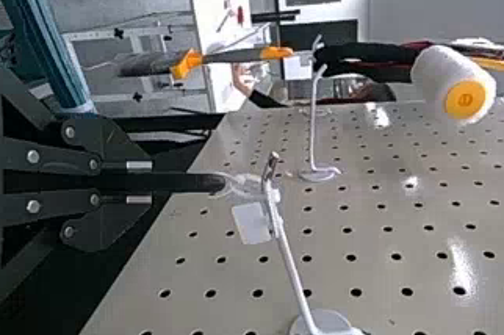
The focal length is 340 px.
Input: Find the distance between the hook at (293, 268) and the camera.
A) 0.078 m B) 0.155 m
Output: B
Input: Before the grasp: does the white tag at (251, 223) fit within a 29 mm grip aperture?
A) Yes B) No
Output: A
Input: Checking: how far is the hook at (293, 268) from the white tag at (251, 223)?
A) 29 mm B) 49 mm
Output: A
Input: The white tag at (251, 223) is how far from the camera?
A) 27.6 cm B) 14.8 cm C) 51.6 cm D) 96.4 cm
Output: B
